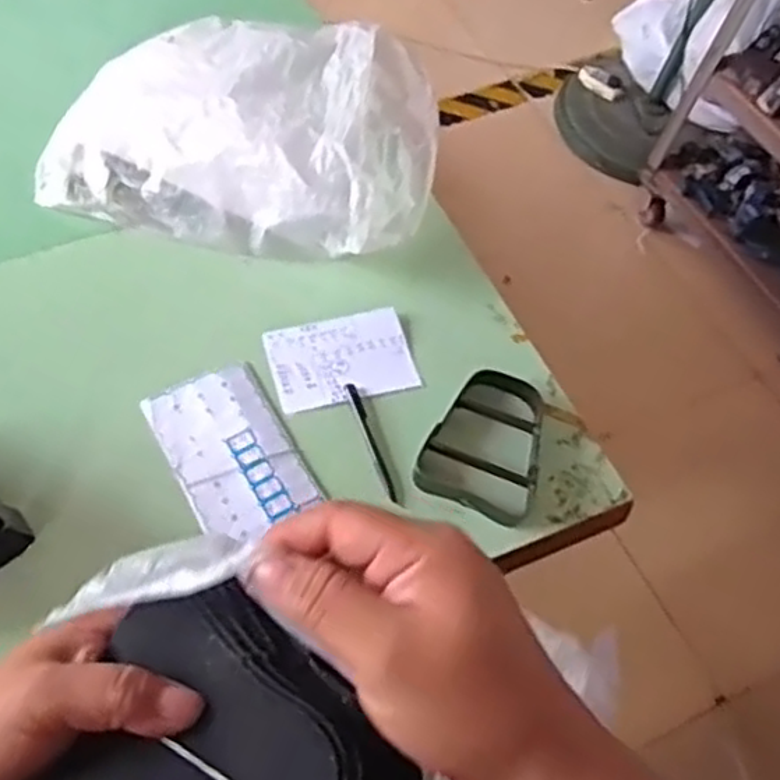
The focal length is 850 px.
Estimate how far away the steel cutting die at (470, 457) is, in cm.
87.5
